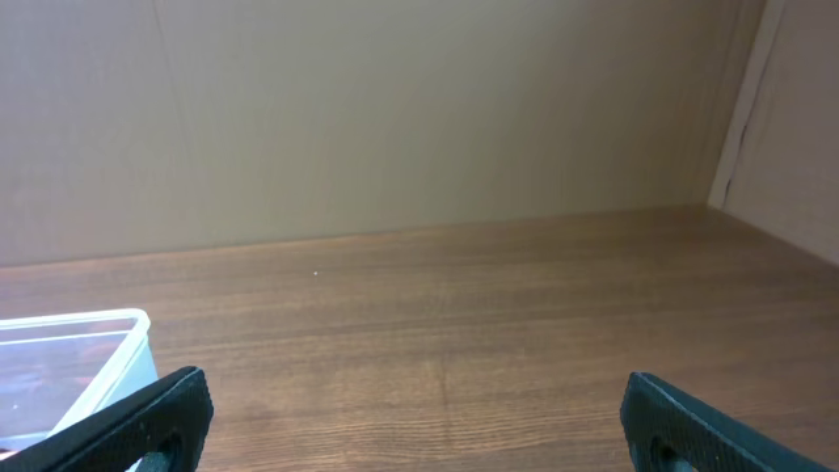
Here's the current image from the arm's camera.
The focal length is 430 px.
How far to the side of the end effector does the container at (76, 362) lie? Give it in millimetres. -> Left: 246 millimetres
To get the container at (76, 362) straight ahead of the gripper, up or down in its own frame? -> Down
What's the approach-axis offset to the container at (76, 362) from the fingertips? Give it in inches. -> Approx. 6 inches
